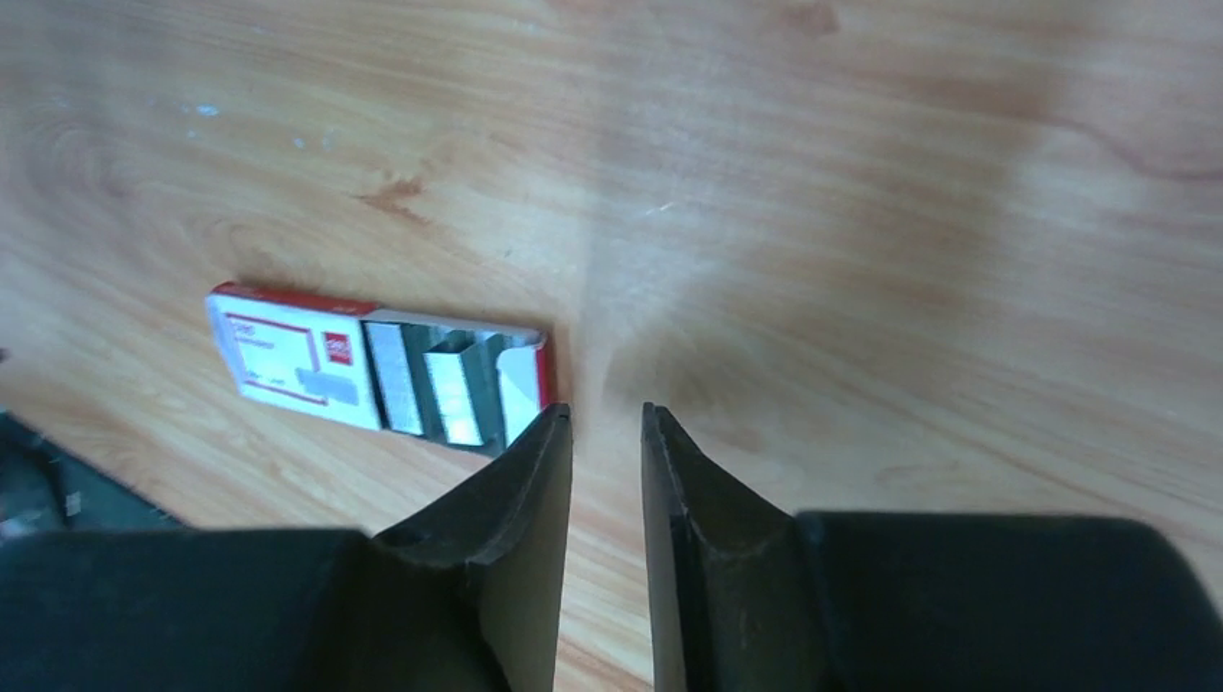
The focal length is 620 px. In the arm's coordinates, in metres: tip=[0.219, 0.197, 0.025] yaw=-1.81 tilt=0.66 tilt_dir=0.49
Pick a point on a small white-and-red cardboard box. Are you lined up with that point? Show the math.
Small white-and-red cardboard box: at (371, 366)
Going straight down, the gripper lands at: (607, 392)
Offset right in the image: about -0.073 m
Offset up in the image: about -0.002 m
Image right, in the arm's axes = (cos(yaw), sin(yaw)) = (cos(-1.81), sin(-1.81)) = (-0.237, -0.972)
Image up, in the arm's axes = (-sin(yaw), cos(yaw)) = (0.972, -0.237)
Move = offset right * image right + offset up * image up = -0.073 * (-0.237, -0.972) + (-0.002) * (0.972, -0.237) = (0.015, 0.071) m
Goal = tip + move = (0.219, 0.197) + (0.015, 0.071) = (0.234, 0.268) m
Distance to move = sqrt(0.015^2 + 0.071^2) = 0.073 m
Lined up (within 0.02 m)? 0.073 >= 0.02, so no
